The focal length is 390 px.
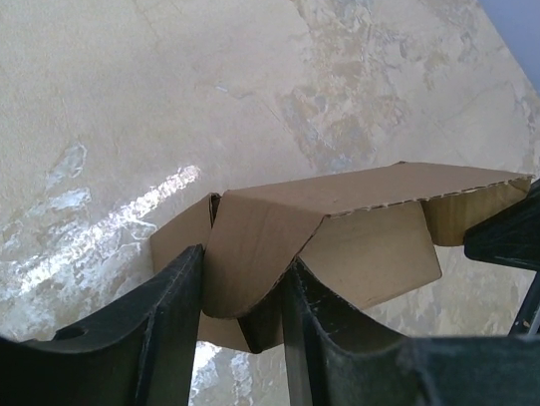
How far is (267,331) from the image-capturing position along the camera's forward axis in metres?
0.14

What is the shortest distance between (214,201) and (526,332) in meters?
0.38

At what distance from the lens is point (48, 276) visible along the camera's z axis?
0.20 metres

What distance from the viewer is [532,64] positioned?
52.7 centimetres

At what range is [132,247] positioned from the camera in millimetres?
223

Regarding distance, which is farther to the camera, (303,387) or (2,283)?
(2,283)

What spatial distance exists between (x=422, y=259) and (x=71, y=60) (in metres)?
0.23

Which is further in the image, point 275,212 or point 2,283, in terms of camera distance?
point 2,283

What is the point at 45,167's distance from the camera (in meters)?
0.21

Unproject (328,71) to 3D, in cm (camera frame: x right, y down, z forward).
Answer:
(5.1, -11.5, 33.7)

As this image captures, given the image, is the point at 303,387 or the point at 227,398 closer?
the point at 303,387

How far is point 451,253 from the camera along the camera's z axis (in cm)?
35.6

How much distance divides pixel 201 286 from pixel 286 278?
36 mm

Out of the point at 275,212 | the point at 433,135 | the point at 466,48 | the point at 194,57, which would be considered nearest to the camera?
the point at 275,212

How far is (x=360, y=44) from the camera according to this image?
367mm

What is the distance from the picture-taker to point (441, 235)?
186mm

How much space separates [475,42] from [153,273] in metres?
0.47

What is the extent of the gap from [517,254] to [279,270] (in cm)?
11.7

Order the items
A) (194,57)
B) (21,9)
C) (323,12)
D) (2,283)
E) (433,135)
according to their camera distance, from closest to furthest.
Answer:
(2,283) < (21,9) < (194,57) < (323,12) < (433,135)

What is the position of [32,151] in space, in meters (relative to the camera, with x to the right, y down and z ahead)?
(-0.131, -0.029, 0.209)

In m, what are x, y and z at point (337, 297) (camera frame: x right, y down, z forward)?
(0.017, 0.024, 0.097)

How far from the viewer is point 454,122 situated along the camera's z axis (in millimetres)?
410

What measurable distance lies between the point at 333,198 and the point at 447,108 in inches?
13.68
